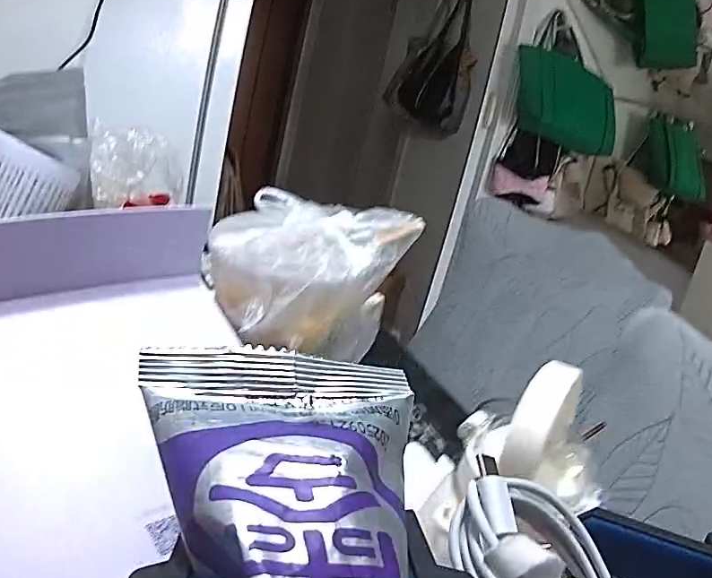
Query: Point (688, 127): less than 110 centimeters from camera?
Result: No
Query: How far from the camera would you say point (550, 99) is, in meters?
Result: Approximately 1.71 meters
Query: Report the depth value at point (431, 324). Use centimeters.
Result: Approximately 101 centimeters
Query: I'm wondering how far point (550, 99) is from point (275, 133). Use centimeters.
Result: Approximately 247 centimeters
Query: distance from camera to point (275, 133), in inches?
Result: Approximately 150 inches
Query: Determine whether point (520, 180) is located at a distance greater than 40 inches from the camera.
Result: Yes
